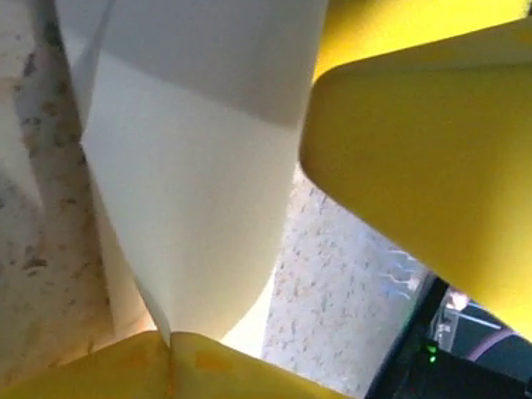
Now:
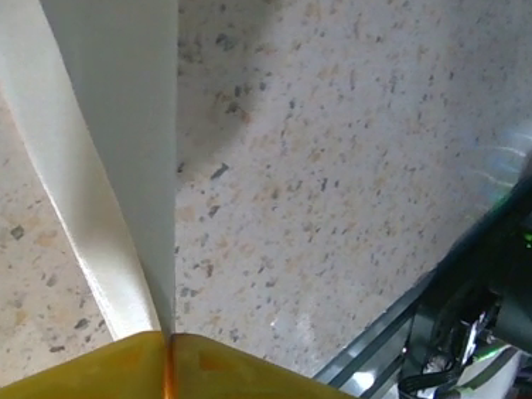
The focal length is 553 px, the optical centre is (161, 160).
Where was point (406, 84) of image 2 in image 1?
[334, 296]
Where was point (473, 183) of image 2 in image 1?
[385, 324]
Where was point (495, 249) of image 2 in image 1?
[406, 368]
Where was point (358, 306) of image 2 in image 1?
out of view
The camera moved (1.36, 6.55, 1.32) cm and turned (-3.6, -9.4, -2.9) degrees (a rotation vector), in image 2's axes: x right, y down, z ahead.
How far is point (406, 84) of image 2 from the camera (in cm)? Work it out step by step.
Same point in image 1: (334, 296)
Lens distortion: small
Corrected for the turn = (334, 296) rotated by (3.6, 9.4, 2.9) degrees = (430, 279)
Shift in y = 279 − 84 = 195 px
Pixels from centre = 279 − 160 = 119 px
Depth = (focal length × move down − pixels from centre × move ahead) / shift = (553 × 6.55 − 119 × 1.32) / 195 = (3622.15 − 157.08) / 195 = 3465.07 / 195 = 17.8 cm
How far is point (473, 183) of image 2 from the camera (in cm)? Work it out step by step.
Same point in image 1: (385, 324)
Lens distortion: small
Corrected for the turn = (385, 324) rotated by (3.6, 9.4, 2.9) degrees = (485, 313)
Shift in y = 313 − 183 = 130 px
Pixels from centre = 313 − 160 = 153 px
Depth = (focal length × move down − pixels from centre × move ahead) / shift = (553 × 6.55 − 153 × 1.32) / 130 = (3622.15 − 201.96) / 130 = 3420.19 / 130 = 26.3 cm
